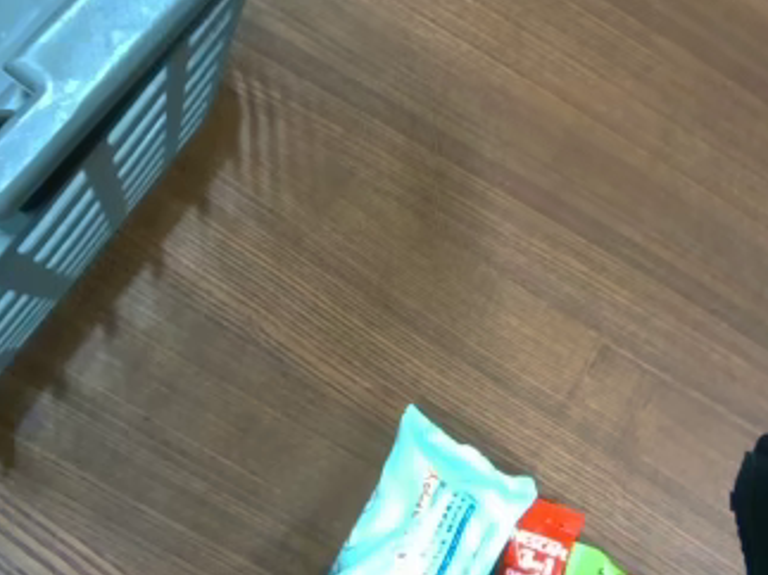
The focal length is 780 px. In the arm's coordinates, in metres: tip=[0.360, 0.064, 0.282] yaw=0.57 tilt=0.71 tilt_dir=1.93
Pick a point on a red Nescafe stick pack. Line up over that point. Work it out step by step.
Red Nescafe stick pack: at (533, 561)
Spot straight below the gripper: (250, 411)
Gap right in the picture ~ 0.140 m
Gap up in the picture ~ -0.071 m
Picture right, in the arm's axes = (cos(yaw), sin(yaw)) = (cos(0.57), sin(0.57)) = (0.842, 0.540)
Picture up, in the arm's axes = (-sin(yaw), cos(yaw)) = (-0.540, 0.842)
Move = gap right * picture right + gap up * picture up = 0.140 * (0.842, 0.540) + (-0.071) * (-0.540, 0.842) = (0.156, 0.016) m
Goal = tip + move = (0.360, 0.064) + (0.156, 0.016) = (0.516, 0.080) m
Distance to move = sqrt(0.156**2 + 0.016**2) = 0.157 m
Lined up before moving (within 0.02 m)? 0.157 >= 0.02, so no
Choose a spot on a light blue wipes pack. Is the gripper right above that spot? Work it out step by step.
Light blue wipes pack: at (443, 509)
Spot straight below the gripper: (250, 411)
Gap right in the picture ~ 0.091 m
Gap up in the picture ~ -0.044 m
Picture right, in the arm's axes = (cos(yaw), sin(yaw)) = (cos(0.57), sin(0.57)) = (0.842, 0.540)
Picture up, in the arm's axes = (-sin(yaw), cos(yaw)) = (-0.540, 0.842)
Move = gap right * picture right + gap up * picture up = 0.091 * (0.842, 0.540) + (-0.044) * (-0.540, 0.842) = (0.100, 0.012) m
Goal = tip + move = (0.360, 0.064) + (0.100, 0.012) = (0.460, 0.076) m
Distance to move = sqrt(0.100**2 + 0.012**2) = 0.101 m
Lined up (within 0.02 m)? 0.101 >= 0.02, so no
